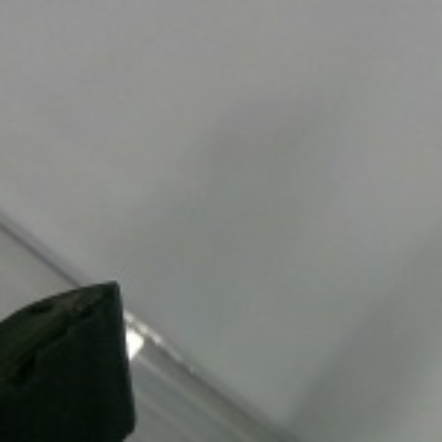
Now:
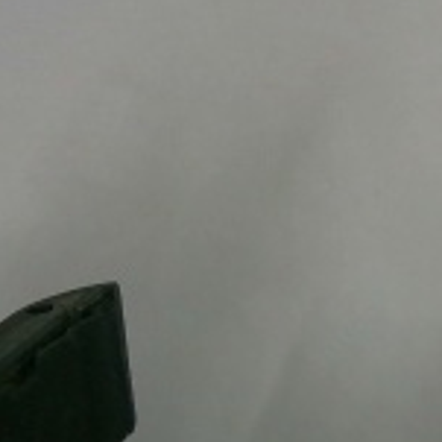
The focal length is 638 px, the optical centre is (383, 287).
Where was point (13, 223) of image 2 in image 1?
out of view
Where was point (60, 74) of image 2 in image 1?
out of view
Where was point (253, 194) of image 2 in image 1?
out of view
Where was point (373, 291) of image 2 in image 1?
out of view
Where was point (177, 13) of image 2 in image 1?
out of view
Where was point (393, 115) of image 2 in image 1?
out of view
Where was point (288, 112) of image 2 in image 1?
out of view
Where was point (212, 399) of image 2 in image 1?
out of view
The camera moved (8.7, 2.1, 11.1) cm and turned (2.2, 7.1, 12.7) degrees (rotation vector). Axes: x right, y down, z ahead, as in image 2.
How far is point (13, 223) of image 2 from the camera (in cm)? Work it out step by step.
Same point in image 1: out of view, so can't triangulate
Depth by eye ≈ 14.0 cm
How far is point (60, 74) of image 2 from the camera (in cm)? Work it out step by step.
Same point in image 1: out of view, so can't triangulate
Depth by eye ≈ 15.2 cm
